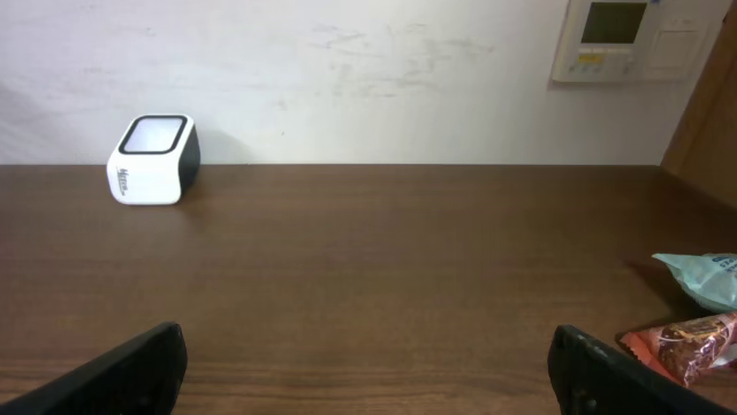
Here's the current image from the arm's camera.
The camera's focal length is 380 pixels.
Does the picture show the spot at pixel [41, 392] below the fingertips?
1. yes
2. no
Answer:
1. yes
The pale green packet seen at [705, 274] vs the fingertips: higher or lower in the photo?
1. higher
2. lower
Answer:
1. higher
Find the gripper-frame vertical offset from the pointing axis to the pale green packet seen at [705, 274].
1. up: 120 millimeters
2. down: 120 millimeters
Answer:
2. down: 120 millimeters
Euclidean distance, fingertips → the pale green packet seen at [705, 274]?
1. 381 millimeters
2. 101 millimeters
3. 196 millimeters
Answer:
1. 381 millimeters
